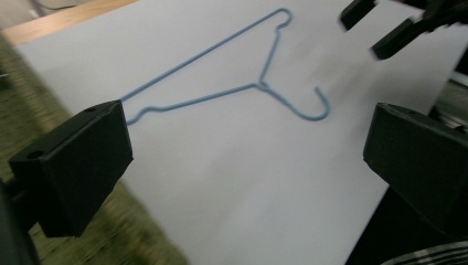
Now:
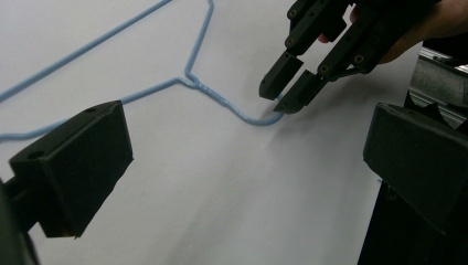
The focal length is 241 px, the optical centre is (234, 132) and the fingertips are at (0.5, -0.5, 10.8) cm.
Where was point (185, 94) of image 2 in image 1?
[258, 95]
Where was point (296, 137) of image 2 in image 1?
[337, 132]
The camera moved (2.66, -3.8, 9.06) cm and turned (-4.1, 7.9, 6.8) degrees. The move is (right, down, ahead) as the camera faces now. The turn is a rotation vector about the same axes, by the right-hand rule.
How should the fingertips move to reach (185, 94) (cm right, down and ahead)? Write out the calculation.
Match in image 1: (258, 95)
Lens distortion: small
Without the rotation = (258, 95) rotated by (4.1, -7.9, -6.8) degrees = (219, 77)
Disparity in x = 219 - 185 = 34 px
Pixels from centre = 219 - 234 = -15 px
Depth = (focal length · move right - pixels from centre · move ahead) / disparity = (241 · 2.66 - (-15) · 9.06) / 34 = (641.06 - (-135.9)) / 34 = 776.96 / 34 = 22.9 cm
Right of the camera = (x - centre x) · depth / focal length = (185 - 234) · 22.9 / 241 = -4.7 cm
Down from the camera = (y - centre y) · depth / focal length = (94 - 132) · 22.9 / 241 = -3.6 cm
From the fingertips = (right, down, depth) - fingertips = (-4.7, -3.6, 22.9) - (0.5, -0.5, 10.8) = (-5.2, -3.1, 12.1) cm
Would closing now pinch that exact spot? no
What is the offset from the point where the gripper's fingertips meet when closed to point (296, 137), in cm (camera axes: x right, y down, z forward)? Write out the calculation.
Match in image 1: (337, 132)
Lens distortion: small
Without the rotation = (337, 132) rotated by (4.1, -7.9, -6.8) degrees = (298, 105)
Disparity in y = 105 - 137 = -32 px
Pixels from centre = 105 - 132 = -27 px
Depth = (focal length · move down - pixels from centre · move ahead) / disparity = (241 · (-3.8) - (-27) · 9.06) / (-32) = (-915.8 - (-244.62)) / (-32) = -671.18 / (-32) = 21.0 cm
Right of the camera = (x - centre x) · depth / focal length = (296 - 234) · 21.0 / 241 = 5.4 cm
Down from the camera = (y - centre y) · depth / focal length = (137 - 132) · 21.0 / 241 = 0.4 cm
From the fingertips = (right, down, depth) - fingertips = (5.4, 0.4, 21.0) - (0.5, -0.5, 10.8) = (4.9, 0.9, 10.2) cm
Would closing now pinch that exact spot? no
